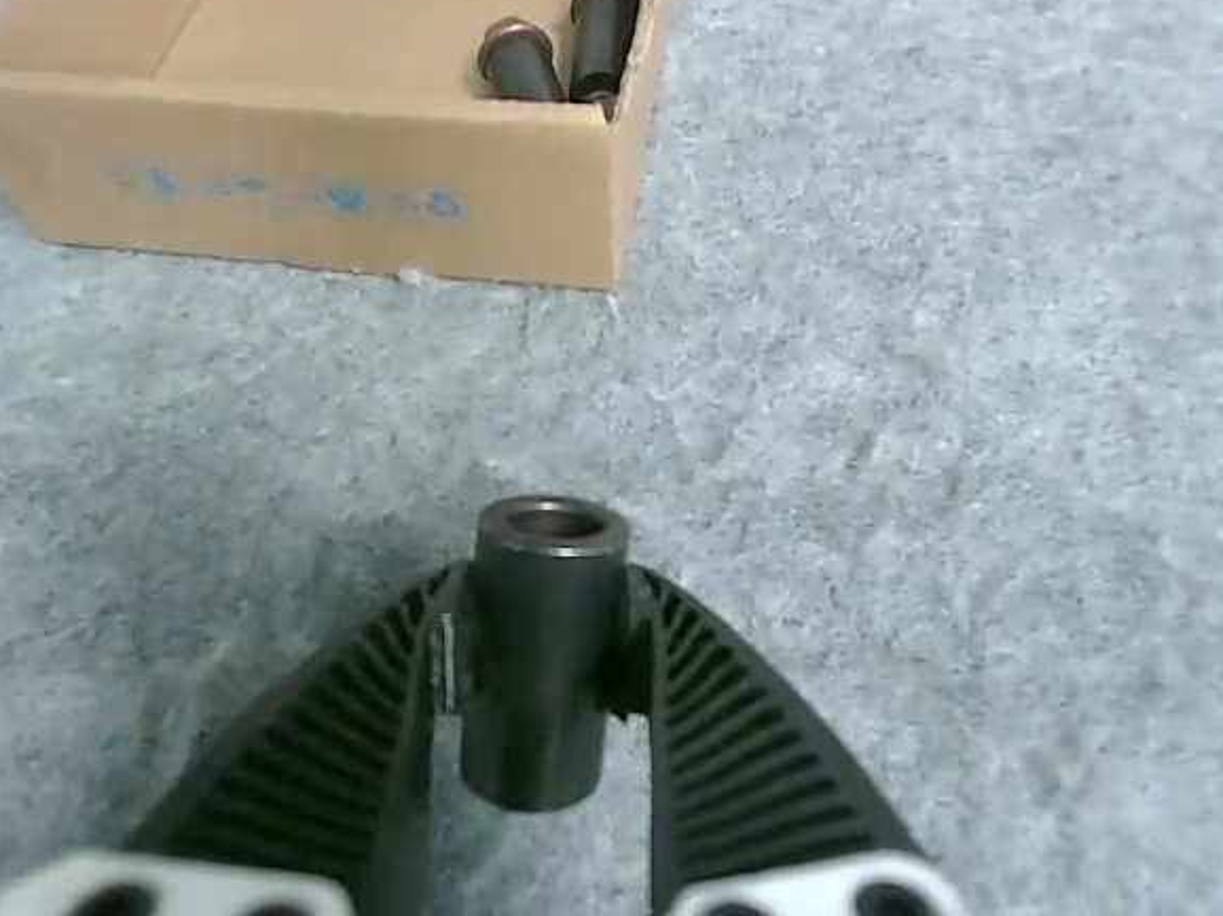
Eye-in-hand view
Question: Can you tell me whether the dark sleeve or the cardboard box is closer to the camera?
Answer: the dark sleeve

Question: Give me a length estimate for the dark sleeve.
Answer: 0.041 meters

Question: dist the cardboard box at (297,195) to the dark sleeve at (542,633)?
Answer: 0.137 meters

